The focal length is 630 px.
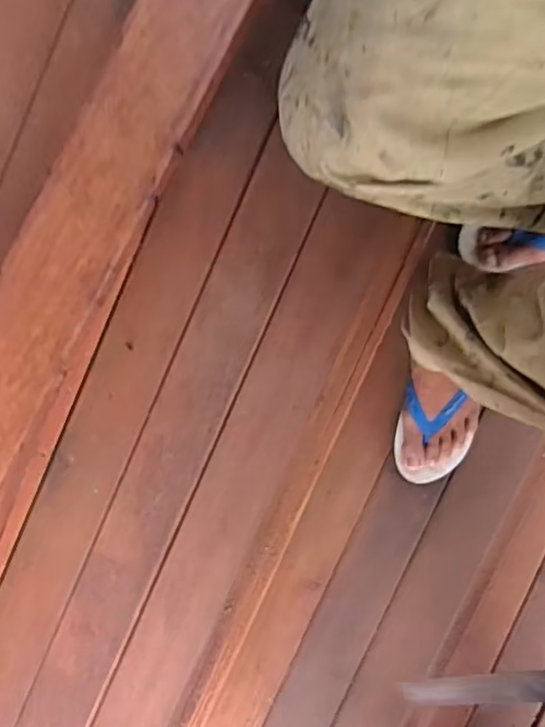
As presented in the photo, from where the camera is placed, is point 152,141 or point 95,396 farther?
point 95,396

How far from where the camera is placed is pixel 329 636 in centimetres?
81.1

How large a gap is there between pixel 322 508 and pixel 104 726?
0.392 metres

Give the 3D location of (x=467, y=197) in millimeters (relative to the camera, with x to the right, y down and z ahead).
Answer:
(171, -135, 563)

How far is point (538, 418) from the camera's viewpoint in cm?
56.2

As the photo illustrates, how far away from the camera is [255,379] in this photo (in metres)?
0.756

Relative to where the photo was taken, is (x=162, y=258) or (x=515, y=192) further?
(x=162, y=258)

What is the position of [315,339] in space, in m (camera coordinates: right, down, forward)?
(0.053, -0.020, 0.750)

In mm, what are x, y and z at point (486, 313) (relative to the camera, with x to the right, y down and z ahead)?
(208, -42, 607)

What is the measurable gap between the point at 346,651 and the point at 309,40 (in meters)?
0.698

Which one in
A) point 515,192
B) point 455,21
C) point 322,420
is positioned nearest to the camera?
point 455,21

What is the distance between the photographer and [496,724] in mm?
836

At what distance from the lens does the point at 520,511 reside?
809 millimetres

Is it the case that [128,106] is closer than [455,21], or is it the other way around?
[455,21]

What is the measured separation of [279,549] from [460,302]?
14.32 inches

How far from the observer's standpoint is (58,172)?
0.569 m

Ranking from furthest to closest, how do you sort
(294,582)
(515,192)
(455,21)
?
1. (294,582)
2. (515,192)
3. (455,21)

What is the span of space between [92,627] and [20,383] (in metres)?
0.367

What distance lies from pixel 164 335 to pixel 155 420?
103mm

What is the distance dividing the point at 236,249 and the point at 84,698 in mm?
585

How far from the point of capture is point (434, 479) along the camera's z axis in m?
0.800

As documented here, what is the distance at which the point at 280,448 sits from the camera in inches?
29.08

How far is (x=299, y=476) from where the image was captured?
0.753 m
